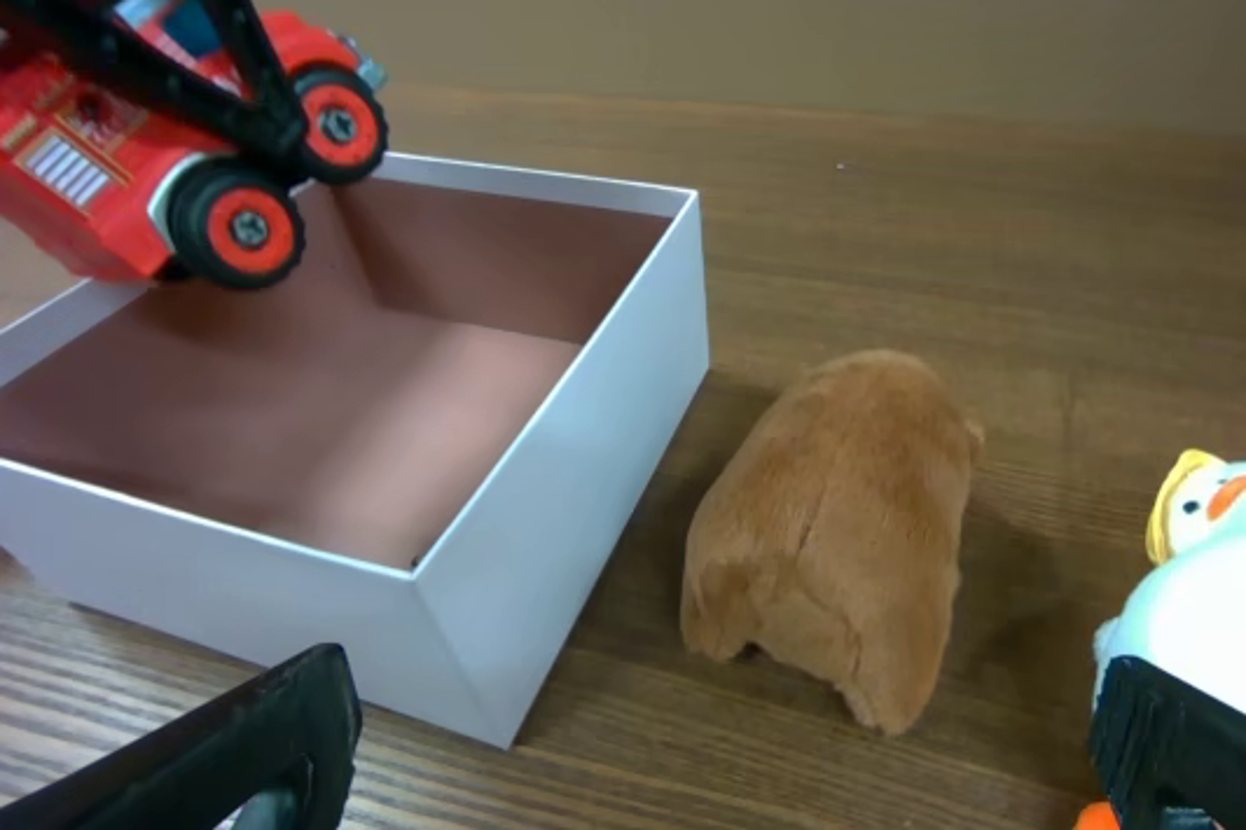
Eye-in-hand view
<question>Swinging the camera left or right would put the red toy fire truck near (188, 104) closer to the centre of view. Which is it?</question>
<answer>Left.</answer>
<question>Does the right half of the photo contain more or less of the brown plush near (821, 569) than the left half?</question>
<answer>More.</answer>
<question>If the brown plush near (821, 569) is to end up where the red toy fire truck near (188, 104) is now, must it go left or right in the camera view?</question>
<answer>Left.</answer>
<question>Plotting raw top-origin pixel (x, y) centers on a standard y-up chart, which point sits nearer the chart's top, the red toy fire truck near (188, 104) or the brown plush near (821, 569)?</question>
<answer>The brown plush.</answer>
